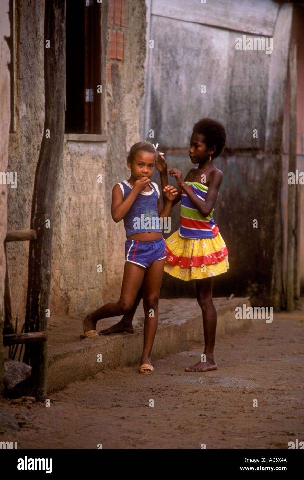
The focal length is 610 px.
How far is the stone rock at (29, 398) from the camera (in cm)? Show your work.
Opposite edges: (22, 397), (35, 400)
Real size ≈ 7.8 cm
Size in the image = √((35 - 22)² + (400 - 397)²) = 13 px
Distance from the camera = focal length · real size / size in the image = 610 · 7.8 / 13 = 366.0 cm
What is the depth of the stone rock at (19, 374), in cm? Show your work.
Opposite edges: (8, 359), (8, 390)
Real size ≈ 17.6 cm
Size in the image = 390 - 359 = 31 px
Distance from the camera = focal length · real size / size in the image = 610 · 17.6 / 31 = 346.3 cm
